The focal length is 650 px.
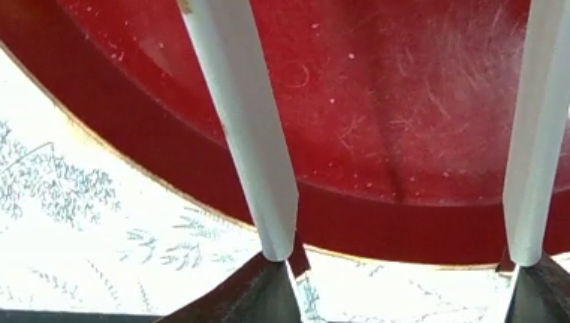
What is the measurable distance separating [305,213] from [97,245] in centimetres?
11.8

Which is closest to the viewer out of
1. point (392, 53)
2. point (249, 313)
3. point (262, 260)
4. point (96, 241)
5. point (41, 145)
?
point (249, 313)

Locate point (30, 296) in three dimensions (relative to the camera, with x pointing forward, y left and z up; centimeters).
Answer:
(36.0, 12.8, -7.0)

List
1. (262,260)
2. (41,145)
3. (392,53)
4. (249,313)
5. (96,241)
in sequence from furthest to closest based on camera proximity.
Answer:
(96,241), (41,145), (392,53), (262,260), (249,313)

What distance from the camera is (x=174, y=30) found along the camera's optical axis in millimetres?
238

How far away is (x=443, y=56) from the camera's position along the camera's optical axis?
8.05 inches

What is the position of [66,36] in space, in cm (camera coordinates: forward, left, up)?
(25.0, 7.6, 4.5)

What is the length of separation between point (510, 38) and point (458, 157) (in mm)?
48

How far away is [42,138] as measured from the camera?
294 millimetres

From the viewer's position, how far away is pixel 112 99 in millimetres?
254

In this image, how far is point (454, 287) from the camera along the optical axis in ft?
0.848

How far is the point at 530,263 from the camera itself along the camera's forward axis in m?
0.114

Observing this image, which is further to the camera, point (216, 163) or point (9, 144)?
point (9, 144)

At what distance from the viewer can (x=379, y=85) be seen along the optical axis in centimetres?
21.9

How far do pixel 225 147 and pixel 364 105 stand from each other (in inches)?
2.44

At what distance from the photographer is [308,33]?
21.8 centimetres

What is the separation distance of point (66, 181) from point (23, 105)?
0.037 m

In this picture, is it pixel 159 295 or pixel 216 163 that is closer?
pixel 216 163

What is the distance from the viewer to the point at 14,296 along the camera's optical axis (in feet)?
1.198

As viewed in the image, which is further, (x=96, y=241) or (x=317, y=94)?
(x=96, y=241)

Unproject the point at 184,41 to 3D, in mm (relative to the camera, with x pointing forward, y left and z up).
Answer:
(238, 34, 42)

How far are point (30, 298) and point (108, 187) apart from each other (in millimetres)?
103

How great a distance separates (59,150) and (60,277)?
8.0cm
